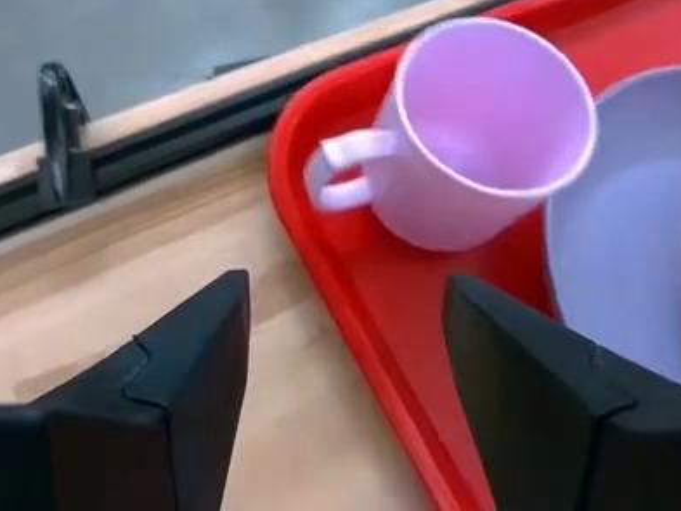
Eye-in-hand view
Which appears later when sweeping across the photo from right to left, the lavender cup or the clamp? the clamp
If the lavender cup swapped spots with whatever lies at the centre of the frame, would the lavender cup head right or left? left
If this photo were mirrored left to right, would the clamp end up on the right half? yes
